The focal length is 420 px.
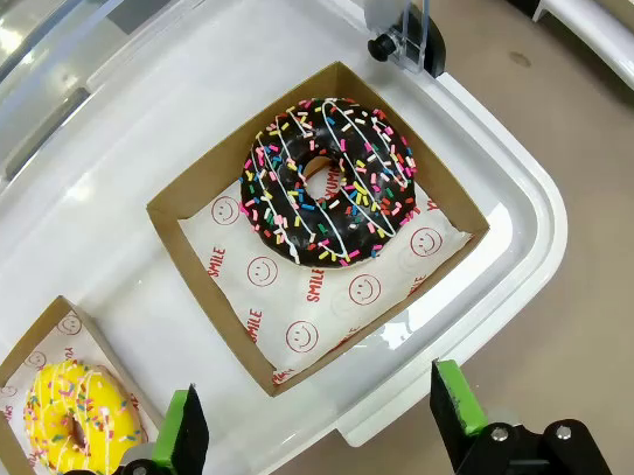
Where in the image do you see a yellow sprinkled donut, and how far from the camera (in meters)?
(74, 419), 0.218 meters

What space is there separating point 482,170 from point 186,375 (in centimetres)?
21.2

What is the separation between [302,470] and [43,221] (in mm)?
255

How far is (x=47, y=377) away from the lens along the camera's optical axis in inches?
8.65

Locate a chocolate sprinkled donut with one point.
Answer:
(331, 181)

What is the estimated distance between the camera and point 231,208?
0.238m

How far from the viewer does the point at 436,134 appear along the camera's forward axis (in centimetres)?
23.7

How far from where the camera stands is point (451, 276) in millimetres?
223

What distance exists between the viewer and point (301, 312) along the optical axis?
225 mm

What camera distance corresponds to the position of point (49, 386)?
217 millimetres

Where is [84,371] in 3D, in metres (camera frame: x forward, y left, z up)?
(0.221, 0.141, -0.081)

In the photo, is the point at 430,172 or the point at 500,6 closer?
the point at 430,172

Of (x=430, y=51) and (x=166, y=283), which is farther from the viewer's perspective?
(x=166, y=283)

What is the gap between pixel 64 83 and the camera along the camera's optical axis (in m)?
0.265

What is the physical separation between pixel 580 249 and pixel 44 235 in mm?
372

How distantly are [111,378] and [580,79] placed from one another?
0.375 m

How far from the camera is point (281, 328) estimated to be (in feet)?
0.736

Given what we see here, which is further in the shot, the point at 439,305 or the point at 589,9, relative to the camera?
the point at 589,9

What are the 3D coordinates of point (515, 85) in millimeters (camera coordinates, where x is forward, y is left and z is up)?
(253, -135, 103)
